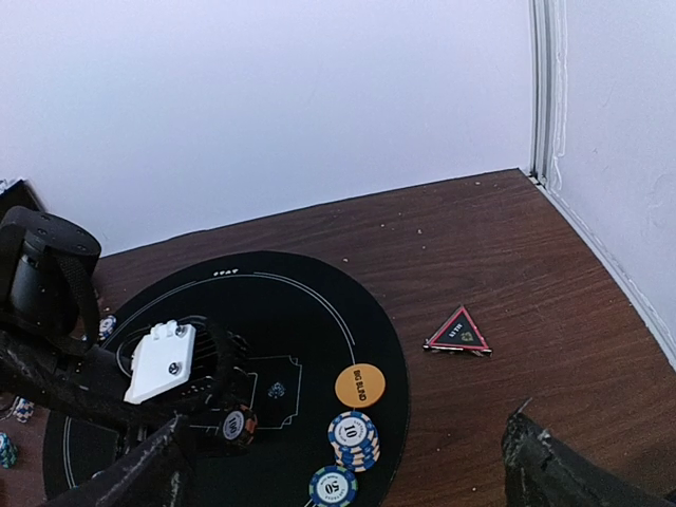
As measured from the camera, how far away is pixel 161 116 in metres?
0.510

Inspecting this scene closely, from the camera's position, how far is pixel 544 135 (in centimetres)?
53.6

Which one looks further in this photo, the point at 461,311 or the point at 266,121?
the point at 266,121

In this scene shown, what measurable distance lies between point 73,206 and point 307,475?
2.246 feet

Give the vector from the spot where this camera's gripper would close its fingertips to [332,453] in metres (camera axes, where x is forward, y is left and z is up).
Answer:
(0.188, 0.011, -0.123)

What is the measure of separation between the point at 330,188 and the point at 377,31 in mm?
273

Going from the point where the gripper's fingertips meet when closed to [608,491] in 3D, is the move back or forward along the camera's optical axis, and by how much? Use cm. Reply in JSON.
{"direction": "back", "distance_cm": 4.6}

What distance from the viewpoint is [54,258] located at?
154 millimetres

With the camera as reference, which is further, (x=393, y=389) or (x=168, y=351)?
(x=393, y=389)

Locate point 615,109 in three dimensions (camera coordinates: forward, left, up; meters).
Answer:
(0.352, -0.358, 0.186)

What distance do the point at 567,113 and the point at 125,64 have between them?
0.718 metres

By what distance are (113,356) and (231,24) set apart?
46.4cm

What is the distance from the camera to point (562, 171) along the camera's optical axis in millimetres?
541

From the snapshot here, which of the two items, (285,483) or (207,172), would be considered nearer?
(285,483)

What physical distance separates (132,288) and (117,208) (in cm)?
18.1

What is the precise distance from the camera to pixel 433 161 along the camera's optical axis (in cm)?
58.3

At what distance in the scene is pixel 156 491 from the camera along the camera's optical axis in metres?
0.070

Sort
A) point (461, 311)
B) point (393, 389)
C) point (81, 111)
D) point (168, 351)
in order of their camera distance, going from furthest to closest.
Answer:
point (81, 111) → point (461, 311) → point (393, 389) → point (168, 351)

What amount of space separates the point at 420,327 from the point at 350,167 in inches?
12.47

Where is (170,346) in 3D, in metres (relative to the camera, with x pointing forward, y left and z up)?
(0.186, 0.099, -0.055)

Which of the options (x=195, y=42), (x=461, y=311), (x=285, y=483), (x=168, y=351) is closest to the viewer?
(x=168, y=351)

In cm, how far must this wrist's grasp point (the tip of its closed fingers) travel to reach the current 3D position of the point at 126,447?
17.4

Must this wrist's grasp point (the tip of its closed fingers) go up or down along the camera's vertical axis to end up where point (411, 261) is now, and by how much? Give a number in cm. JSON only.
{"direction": "up", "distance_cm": 4.1}

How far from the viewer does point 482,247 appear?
446mm

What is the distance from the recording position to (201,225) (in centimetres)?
64.0

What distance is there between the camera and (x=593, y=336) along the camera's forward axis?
0.303 m

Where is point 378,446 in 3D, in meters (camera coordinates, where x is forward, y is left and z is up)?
(0.271, -0.030, -0.165)
